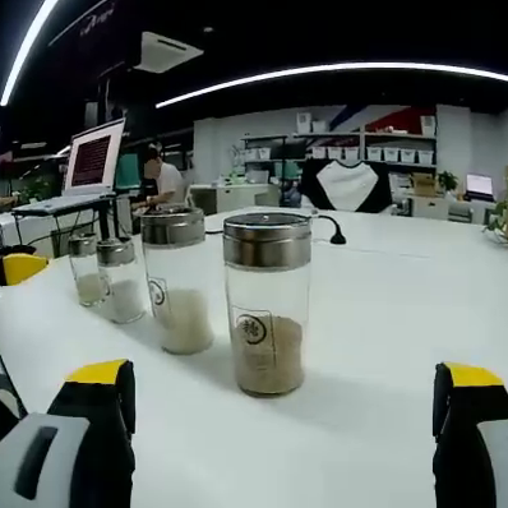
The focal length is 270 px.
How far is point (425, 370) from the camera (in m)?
0.184
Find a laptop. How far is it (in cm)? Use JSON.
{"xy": [96, 148], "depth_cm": 69.4}
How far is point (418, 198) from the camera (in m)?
2.461
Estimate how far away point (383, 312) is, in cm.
28.7
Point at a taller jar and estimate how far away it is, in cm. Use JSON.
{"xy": [266, 244], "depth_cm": 14.1}
